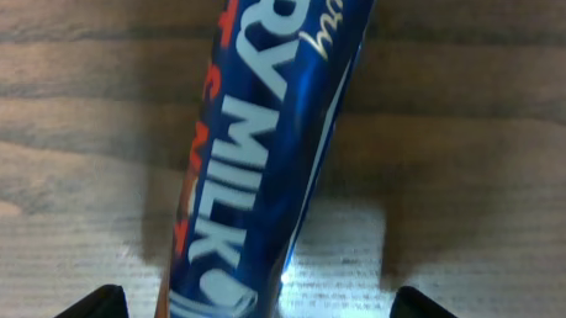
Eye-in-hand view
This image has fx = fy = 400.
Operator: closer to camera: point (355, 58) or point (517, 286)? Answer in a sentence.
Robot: That's point (355, 58).
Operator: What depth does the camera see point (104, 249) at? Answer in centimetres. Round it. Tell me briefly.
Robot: Estimated at 11 cm.
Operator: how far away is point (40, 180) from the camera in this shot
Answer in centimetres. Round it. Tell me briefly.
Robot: Around 10 cm.
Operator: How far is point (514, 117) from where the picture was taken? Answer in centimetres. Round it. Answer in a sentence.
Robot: Point (514, 117) sits about 9 cm away.
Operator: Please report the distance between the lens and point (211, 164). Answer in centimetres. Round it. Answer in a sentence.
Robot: I'd estimate 7 cm.
